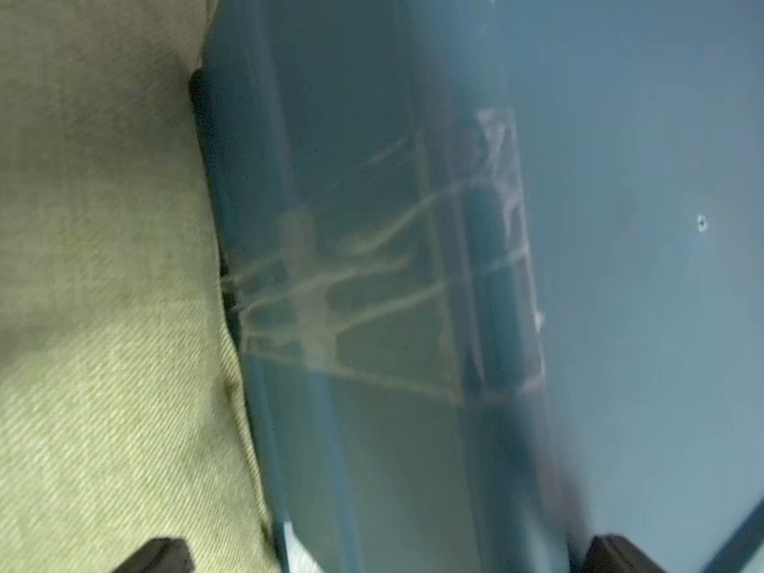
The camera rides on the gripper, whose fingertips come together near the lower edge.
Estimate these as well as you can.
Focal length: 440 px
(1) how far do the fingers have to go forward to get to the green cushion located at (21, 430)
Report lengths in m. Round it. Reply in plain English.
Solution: Only counting the approach direction, the green cushion located at (21, 430) is forward of the fingertip plane by 0.03 metres.
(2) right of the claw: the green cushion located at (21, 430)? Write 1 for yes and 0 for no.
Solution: 0
